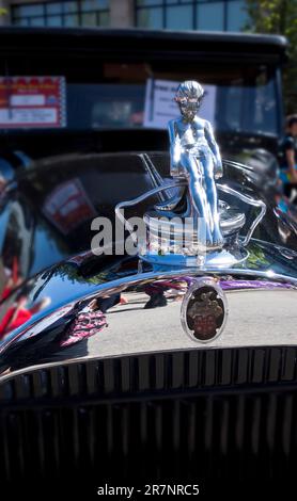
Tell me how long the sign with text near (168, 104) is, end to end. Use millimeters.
It comes to about 275mm.
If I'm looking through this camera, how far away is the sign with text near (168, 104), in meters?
I'd estimate 3.140m.
